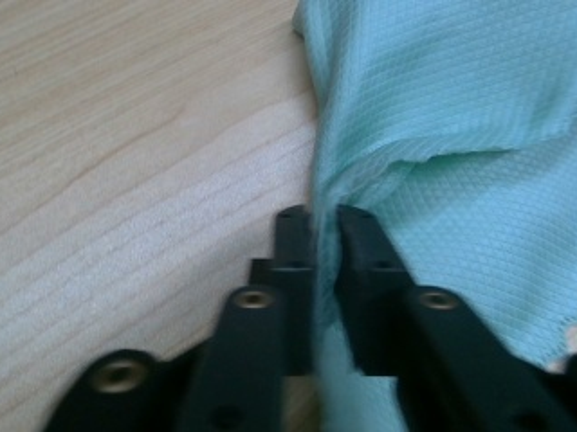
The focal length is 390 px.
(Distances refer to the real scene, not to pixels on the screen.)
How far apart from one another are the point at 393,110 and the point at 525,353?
0.079m

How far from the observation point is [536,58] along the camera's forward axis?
13.7 centimetres

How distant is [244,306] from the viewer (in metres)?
0.068

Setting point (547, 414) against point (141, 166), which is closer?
point (547, 414)

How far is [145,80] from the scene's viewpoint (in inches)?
5.60

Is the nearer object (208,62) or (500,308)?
(500,308)

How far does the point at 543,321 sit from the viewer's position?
0.104 m

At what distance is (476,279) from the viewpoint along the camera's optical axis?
0.344 feet

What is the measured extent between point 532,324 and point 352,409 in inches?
2.11

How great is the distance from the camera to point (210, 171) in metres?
0.131

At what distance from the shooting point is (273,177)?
133 millimetres

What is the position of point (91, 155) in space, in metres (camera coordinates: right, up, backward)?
(-0.066, 0.020, -0.129)

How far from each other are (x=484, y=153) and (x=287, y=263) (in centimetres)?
8.3

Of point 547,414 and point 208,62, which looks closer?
point 547,414

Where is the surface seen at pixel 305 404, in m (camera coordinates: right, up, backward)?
(0.004, -0.045, -0.093)

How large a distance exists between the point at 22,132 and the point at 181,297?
0.079m

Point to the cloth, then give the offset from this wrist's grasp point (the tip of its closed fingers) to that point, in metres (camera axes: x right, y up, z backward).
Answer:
(478,135), offset (0.054, 0.034, -0.014)

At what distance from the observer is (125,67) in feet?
0.470
